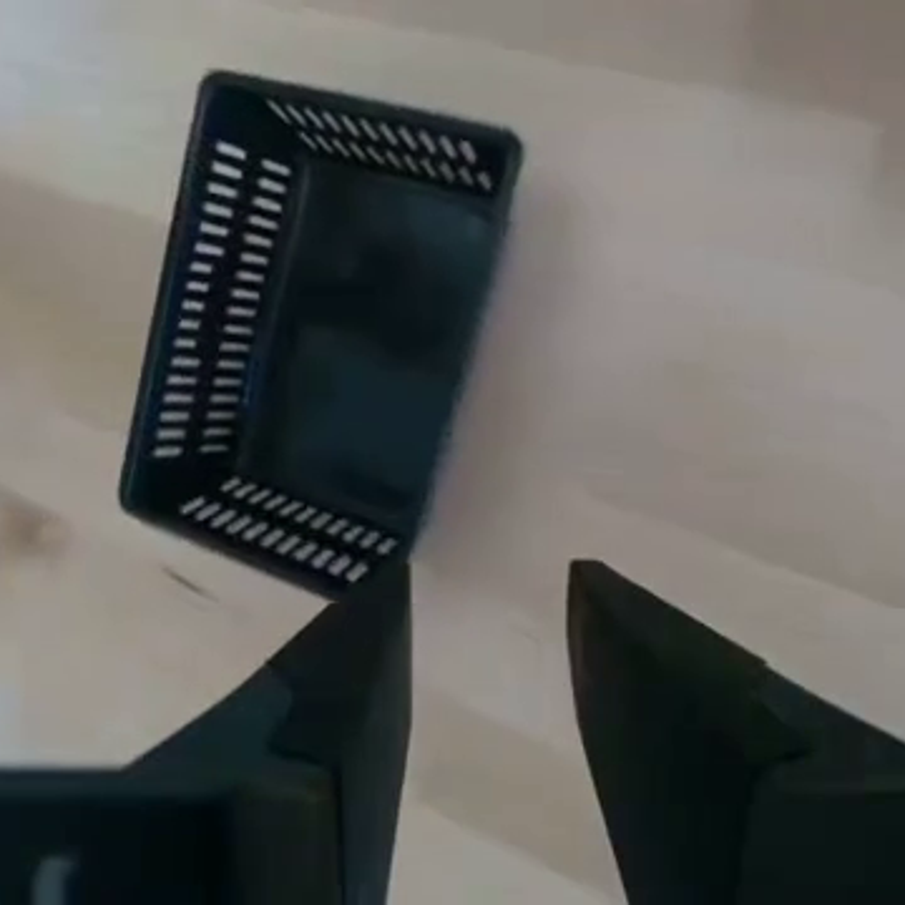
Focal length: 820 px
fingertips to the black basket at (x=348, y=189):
24.1 centimeters
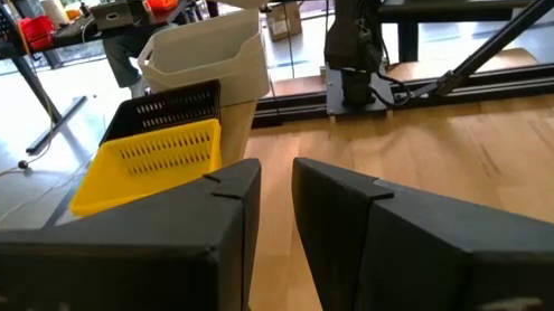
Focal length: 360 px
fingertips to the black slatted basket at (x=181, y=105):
41.5 centimeters
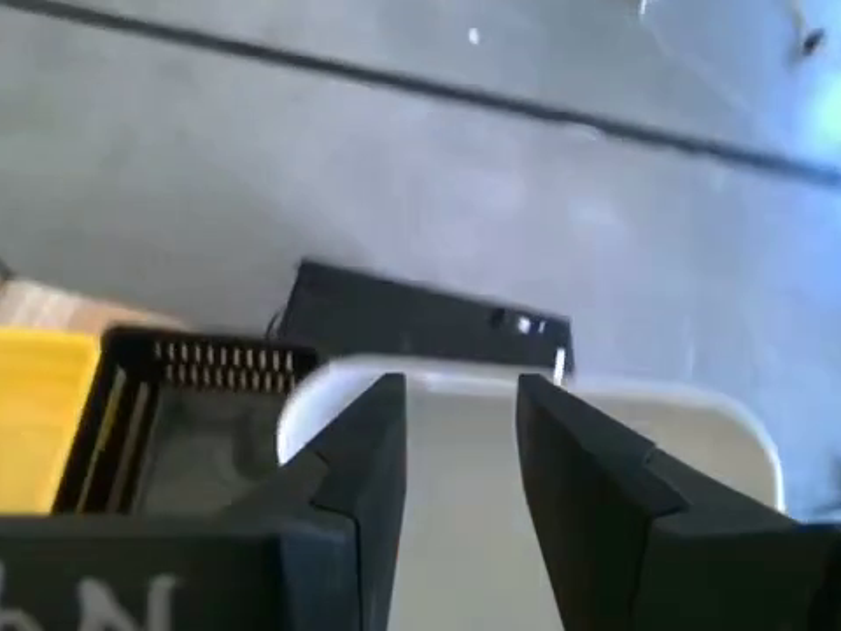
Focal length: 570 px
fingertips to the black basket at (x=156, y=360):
23.0 centimeters
